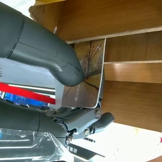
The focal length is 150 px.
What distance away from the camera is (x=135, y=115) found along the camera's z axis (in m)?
0.214

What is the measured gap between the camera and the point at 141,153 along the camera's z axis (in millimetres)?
662

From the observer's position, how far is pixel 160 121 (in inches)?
7.62

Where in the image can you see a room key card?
[88, 77]

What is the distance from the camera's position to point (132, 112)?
0.717 ft

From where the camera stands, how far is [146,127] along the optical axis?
199 millimetres

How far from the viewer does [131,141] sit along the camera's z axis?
63.7 cm
